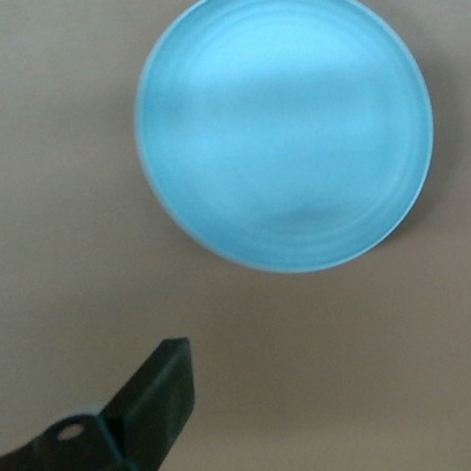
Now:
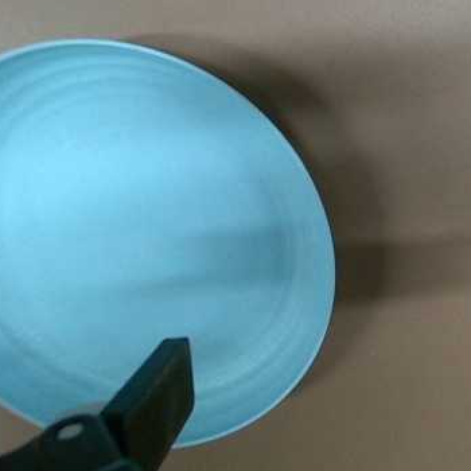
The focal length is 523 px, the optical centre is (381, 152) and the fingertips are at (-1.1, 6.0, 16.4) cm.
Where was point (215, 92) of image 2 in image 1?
[358, 20]
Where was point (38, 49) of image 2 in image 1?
out of view
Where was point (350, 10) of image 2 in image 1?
out of view
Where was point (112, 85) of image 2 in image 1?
[283, 13]
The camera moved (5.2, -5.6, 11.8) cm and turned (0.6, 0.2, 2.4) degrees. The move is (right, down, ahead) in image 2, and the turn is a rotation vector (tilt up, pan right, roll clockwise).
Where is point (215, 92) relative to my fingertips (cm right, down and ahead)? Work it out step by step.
Same point in image 1: (358, 20)
Lens distortion: small
Corrected for the turn = (358, 20) rotated by (-0.6, -0.2, -2.4) degrees = (351, 27)
Shift in x = 351 - 215 = 136 px
Pixels from centre = 351 - 381 = -30 px
Depth = (focal length * move right - pixels from centre * move ahead) / shift = (523 * 5.2 - (-30) * 11.8) / 136 = (2719.6 - (-354)) / 136 = 3073.6 / 136 = 22.6 cm
Right of the camera = (x - centre x) * depth / focal length = (215 - 381) * 22.6 / 523 = -7.2 cm
Down from the camera = (y - centre y) * depth / focal length = (92 - 152) * 22.6 / 523 = -2.6 cm
From the fingertips = (right, down, depth) - fingertips = (-7.2, -2.6, 22.6) - (-1.1, 6.0, 16.4) = (-6.1, -8.6, 6.2) cm
Between the fingers? no
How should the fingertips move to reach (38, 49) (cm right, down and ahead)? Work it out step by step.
Same point in image 1: out of view, so can't triangulate
Depth by eye: about 21.8 cm
Right of the camera: about -14.5 cm
Down from the camera: about -4.4 cm
From the fingertips = (right, down, depth) - fingertips = (-14.5, -4.4, 21.8) - (-1.1, 6.0, 16.4) = (-13.4, -10.4, 5.4) cm
Between the fingers? no
